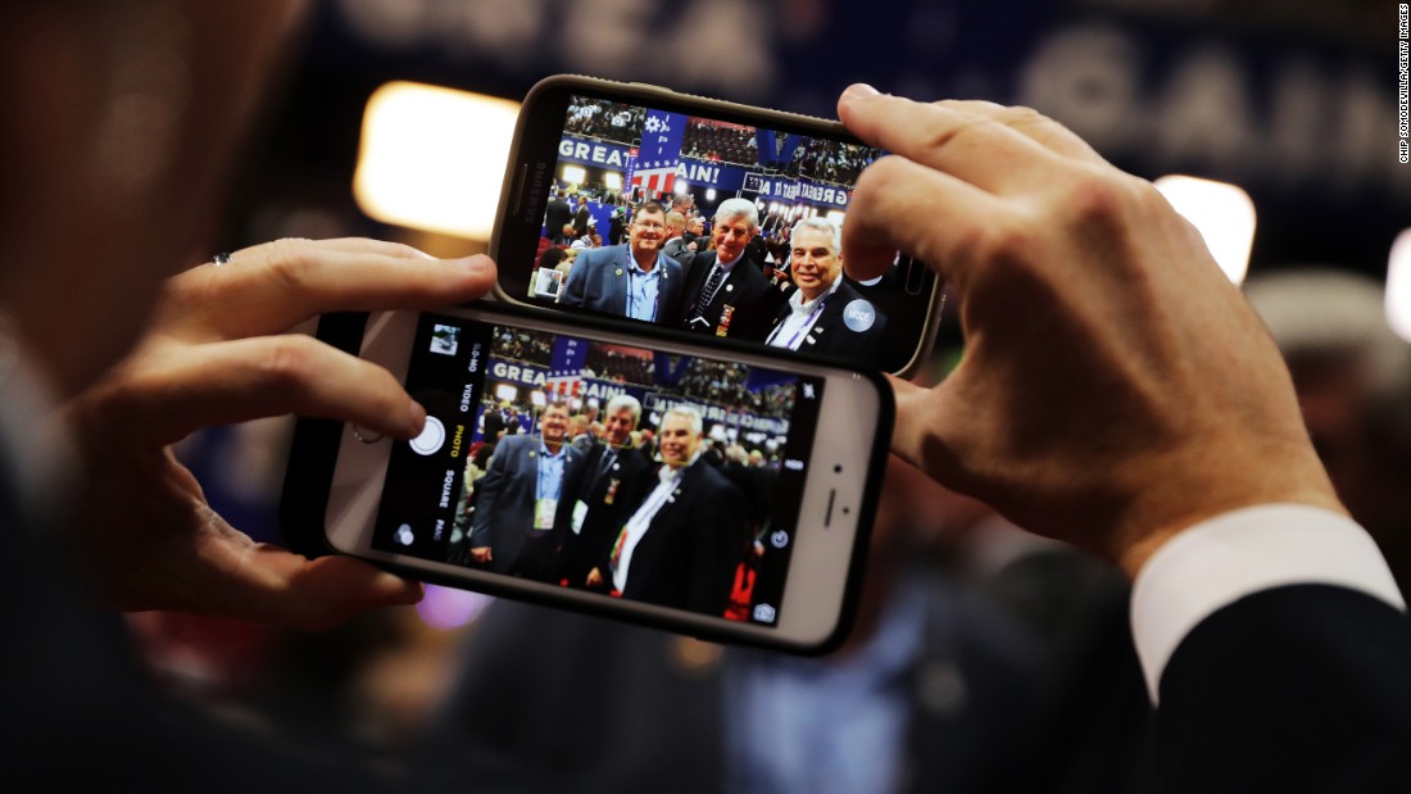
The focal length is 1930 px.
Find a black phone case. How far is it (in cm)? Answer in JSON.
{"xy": [326, 449], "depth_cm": 50.9}
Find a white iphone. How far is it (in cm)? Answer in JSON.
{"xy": [606, 472], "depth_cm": 51.6}
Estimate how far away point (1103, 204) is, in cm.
44.9
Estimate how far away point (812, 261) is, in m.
0.550
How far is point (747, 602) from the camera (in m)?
0.503
